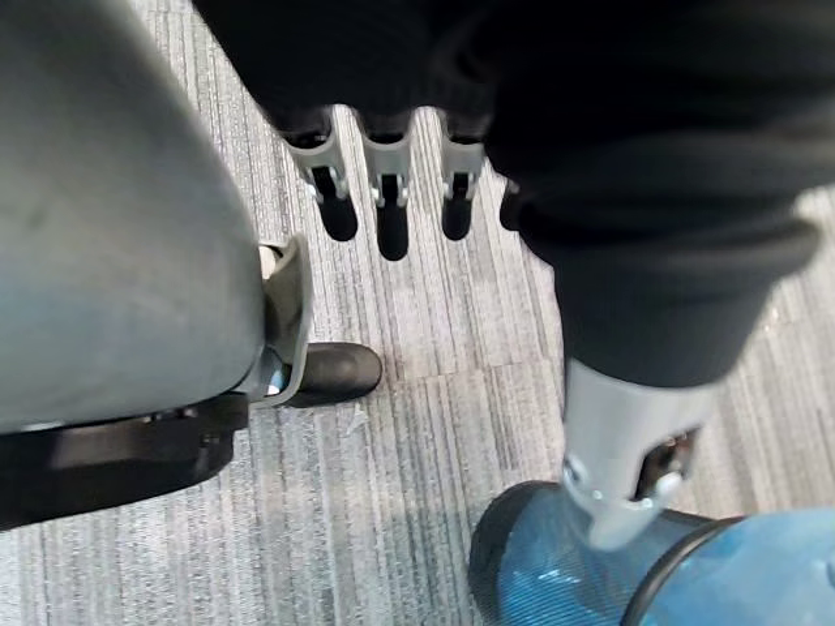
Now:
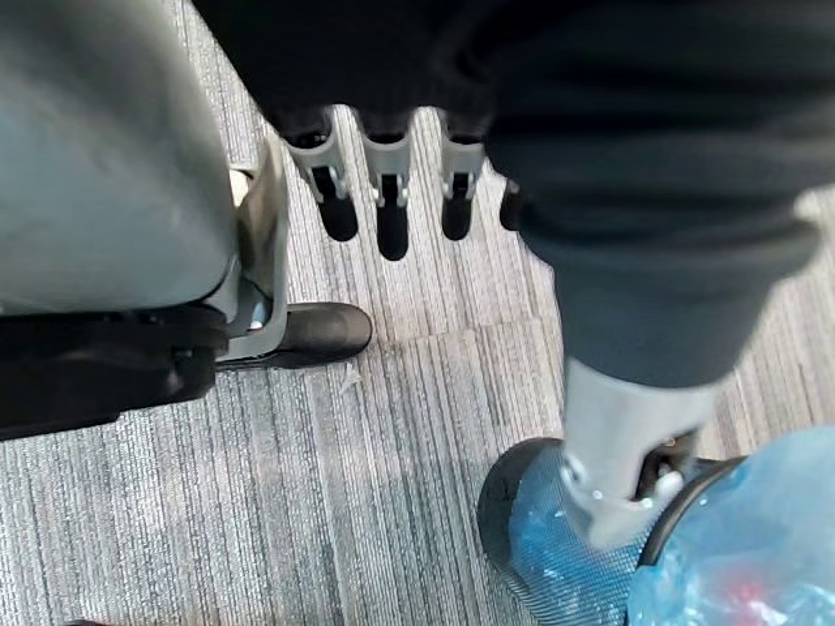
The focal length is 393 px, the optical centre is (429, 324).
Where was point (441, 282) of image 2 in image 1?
[451, 322]
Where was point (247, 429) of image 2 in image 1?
[255, 467]
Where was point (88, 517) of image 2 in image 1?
[95, 552]
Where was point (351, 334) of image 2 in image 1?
[361, 375]
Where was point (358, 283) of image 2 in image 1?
[369, 323]
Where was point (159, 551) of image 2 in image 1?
[161, 589]
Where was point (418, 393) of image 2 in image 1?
[425, 433]
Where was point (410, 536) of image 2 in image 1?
[412, 583]
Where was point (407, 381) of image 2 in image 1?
[415, 421]
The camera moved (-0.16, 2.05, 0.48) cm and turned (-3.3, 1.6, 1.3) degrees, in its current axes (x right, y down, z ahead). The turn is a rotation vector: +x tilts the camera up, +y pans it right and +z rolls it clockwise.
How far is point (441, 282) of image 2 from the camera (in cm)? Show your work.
In image 1: (451, 322)
Lens distortion: small
With the camera's turn undone = (451, 322) rotated by (3.3, -1.6, -1.3) degrees = (440, 299)
Shift in y = 299 - 282 = 17 px
Pixels from centre = 299 - 324 = -25 px
Depth = (focal length * move down - pixels from centre * move ahead) / shift = (393 * 2.05 - (-25) * 0.48) / 17 = (805.65 - (-12)) / 17 = 817.65 / 17 = 48.1 cm
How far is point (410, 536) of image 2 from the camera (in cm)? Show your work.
In image 1: (412, 583)
Lens distortion: small
With the camera's turn undone = (412, 583) rotated by (3.3, -1.6, -1.3) degrees = (407, 552)
Shift in y = 552 - 536 = 16 px
Pixels from centre = 552 - 324 = 228 px
Depth = (focal length * move down - pixels from centre * move ahead) / shift = (393 * 2.05 - 228 * 0.48) / 16 = (805.65 - 109.44) / 16 = 696.21 / 16 = 43.5 cm
